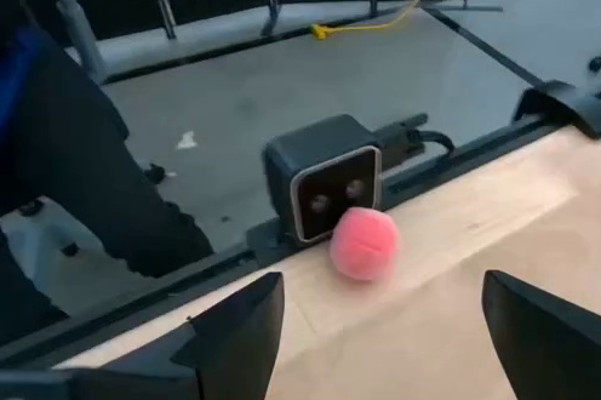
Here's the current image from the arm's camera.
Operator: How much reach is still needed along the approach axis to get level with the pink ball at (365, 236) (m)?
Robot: approximately 0.060 m
